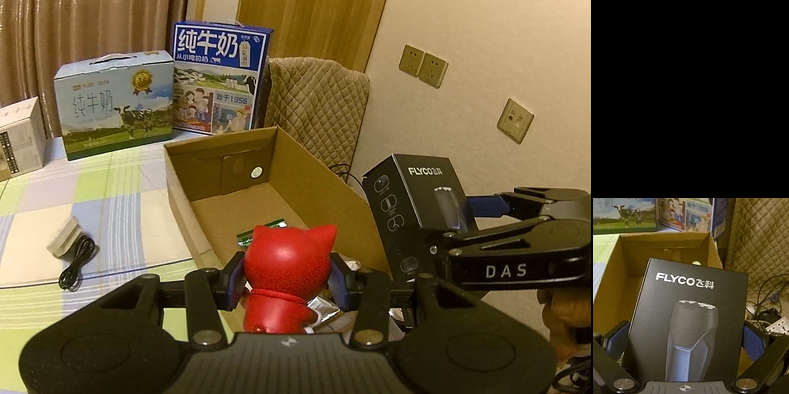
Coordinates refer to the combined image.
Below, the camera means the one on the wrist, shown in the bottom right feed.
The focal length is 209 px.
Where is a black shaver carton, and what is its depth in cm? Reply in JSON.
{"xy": [691, 318], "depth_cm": 12.4}
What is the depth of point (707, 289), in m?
0.136
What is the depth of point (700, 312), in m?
0.126
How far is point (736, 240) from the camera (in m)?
0.746
